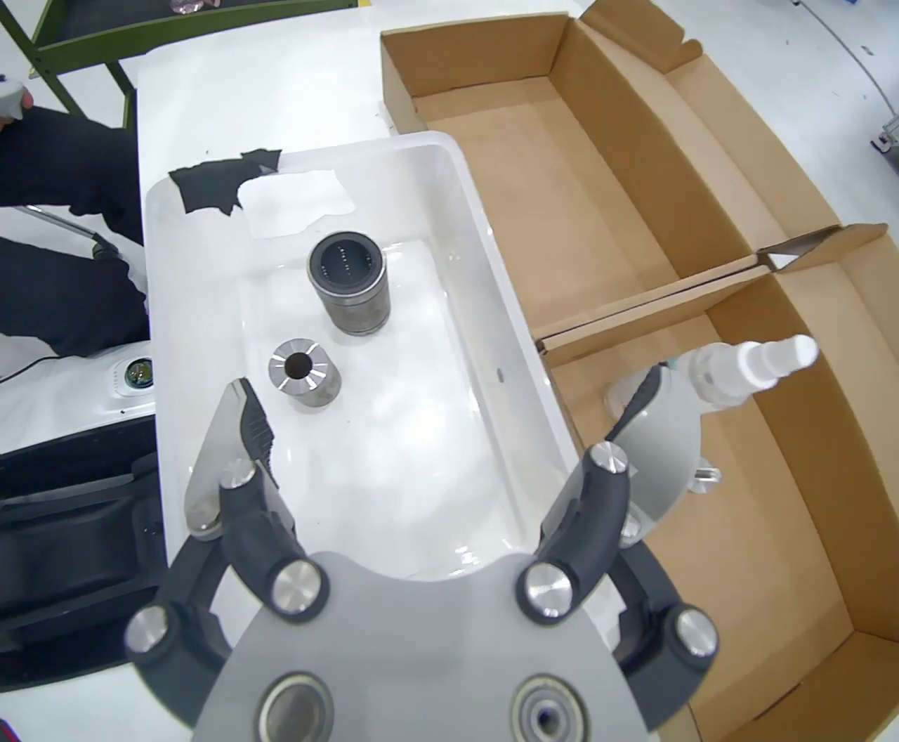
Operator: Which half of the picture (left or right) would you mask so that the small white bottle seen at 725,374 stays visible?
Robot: left
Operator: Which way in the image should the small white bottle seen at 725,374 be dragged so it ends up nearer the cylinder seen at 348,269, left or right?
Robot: left
